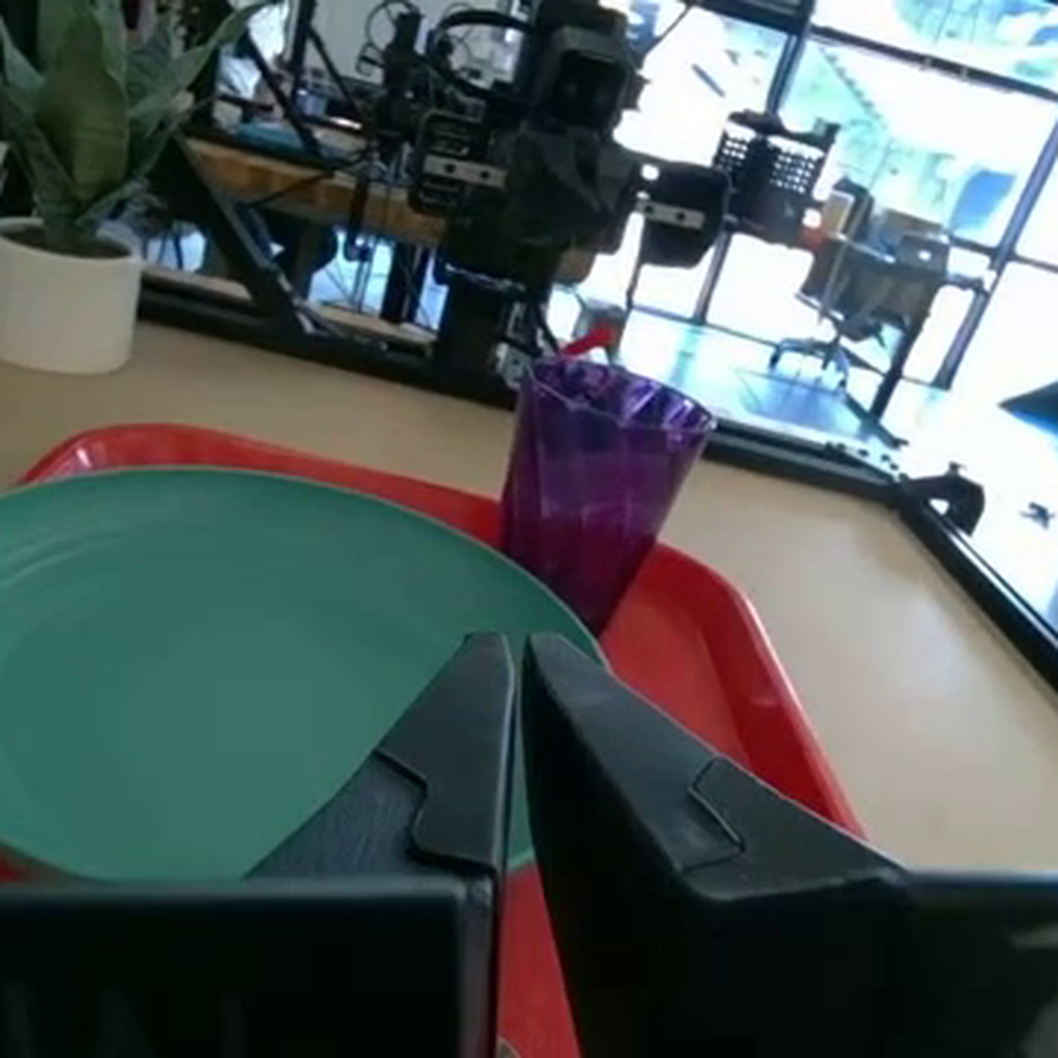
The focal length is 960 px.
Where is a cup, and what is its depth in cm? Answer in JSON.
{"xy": [609, 427], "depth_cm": 41.3}
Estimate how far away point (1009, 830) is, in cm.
40.5
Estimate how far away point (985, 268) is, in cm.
423.9
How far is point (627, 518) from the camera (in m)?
0.429
